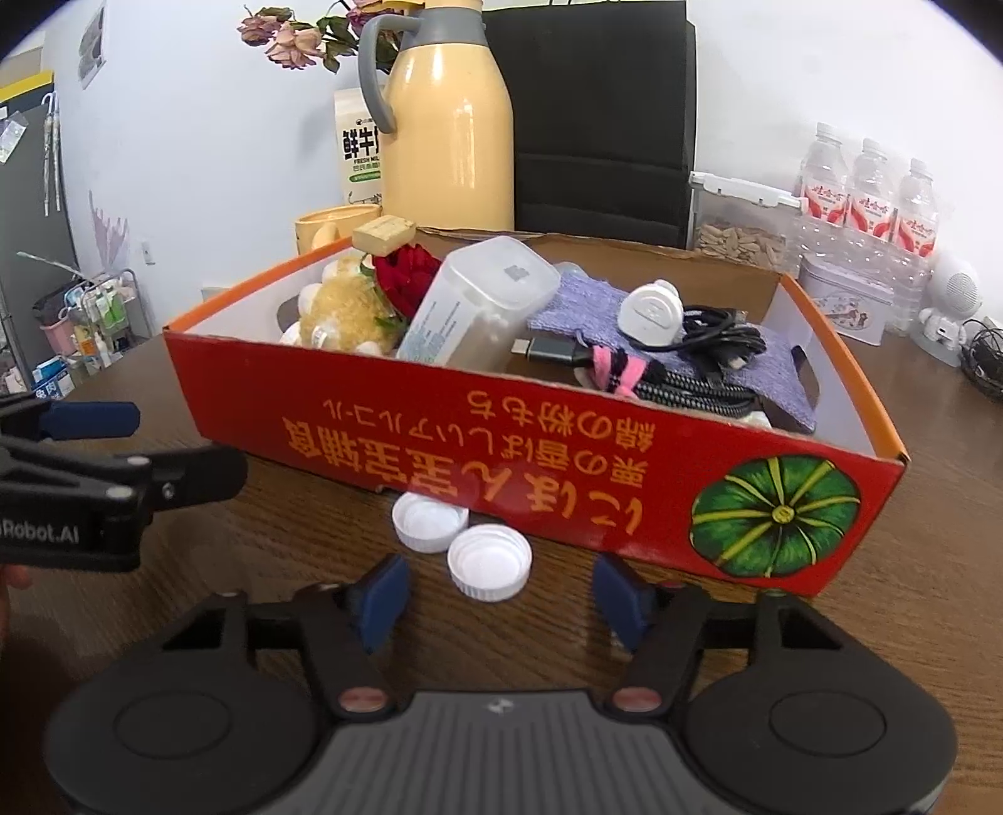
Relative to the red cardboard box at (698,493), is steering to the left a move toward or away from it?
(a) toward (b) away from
(b)
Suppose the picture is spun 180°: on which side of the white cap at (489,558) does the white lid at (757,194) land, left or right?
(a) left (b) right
(a)
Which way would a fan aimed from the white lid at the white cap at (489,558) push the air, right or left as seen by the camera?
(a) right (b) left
(b)
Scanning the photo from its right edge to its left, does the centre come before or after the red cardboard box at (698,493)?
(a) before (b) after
(b)
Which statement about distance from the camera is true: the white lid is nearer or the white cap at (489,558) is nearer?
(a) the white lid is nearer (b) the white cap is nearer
(b)
